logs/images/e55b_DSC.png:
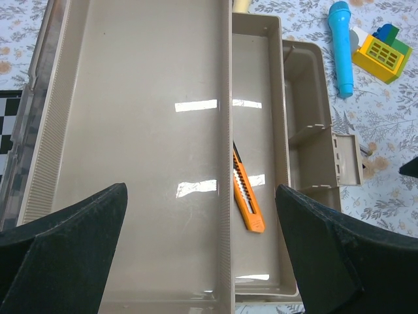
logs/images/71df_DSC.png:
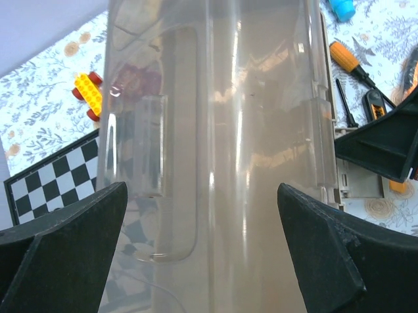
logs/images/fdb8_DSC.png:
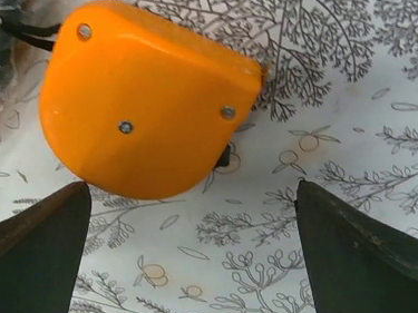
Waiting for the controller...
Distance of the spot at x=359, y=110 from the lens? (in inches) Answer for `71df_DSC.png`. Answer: 16.3 in
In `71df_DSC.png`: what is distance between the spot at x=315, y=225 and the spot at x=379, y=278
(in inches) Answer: 1.4 in
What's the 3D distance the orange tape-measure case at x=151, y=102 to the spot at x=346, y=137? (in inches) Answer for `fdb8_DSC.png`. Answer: 2.7 in
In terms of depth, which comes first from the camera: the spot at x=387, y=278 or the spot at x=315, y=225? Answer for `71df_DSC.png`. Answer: The spot at x=387, y=278
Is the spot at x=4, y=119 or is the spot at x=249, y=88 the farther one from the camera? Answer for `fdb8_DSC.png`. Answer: The spot at x=4, y=119
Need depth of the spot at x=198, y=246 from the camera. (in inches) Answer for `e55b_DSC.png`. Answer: 9.4 in
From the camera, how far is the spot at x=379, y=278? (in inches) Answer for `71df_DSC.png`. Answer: 2.5 in
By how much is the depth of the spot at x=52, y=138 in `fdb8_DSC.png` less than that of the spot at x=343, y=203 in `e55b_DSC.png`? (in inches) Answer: 14.4 in
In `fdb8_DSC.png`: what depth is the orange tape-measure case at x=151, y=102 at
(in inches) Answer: 5.0 in
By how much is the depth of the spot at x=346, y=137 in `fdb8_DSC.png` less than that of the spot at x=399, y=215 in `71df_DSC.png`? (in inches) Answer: 8.9 in
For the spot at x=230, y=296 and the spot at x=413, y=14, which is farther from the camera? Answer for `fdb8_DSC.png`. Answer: The spot at x=230, y=296
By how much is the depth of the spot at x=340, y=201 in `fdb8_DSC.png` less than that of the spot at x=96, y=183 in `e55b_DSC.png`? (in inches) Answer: 4.8 in
